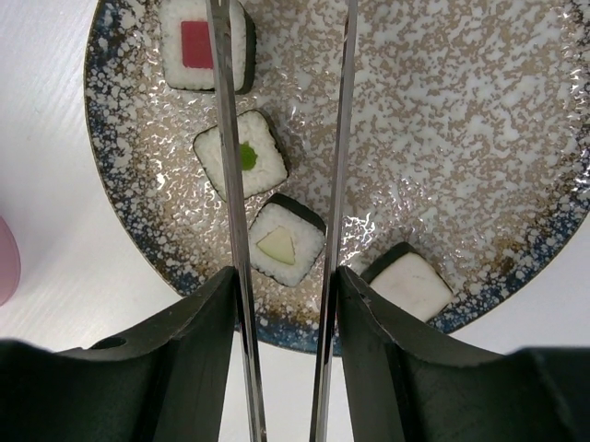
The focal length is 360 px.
Horizontal position check: is the pink container at pixel [9, 250] right or left of the red-centred sushi roll at pixel [185, 50] in the image?
a. right b. left
Answer: b. left
In the wrist camera image, does the red-centred sushi roll at pixel [185, 50] need to be moved right or left to be at the speckled plate at pixel [470, 168]?
a. left b. right
Answer: b. right
To reach the red-centred sushi roll at pixel [185, 50], which vertical direction in the picture must the speckled plate at pixel [470, 168] travel?
a. up b. down
Answer: a. up
Using the pink container at pixel [9, 250] as the anchor, which vertical direction in the image is the red-centred sushi roll at pixel [185, 50]? Select up or down.
a. up b. down
Answer: a. up
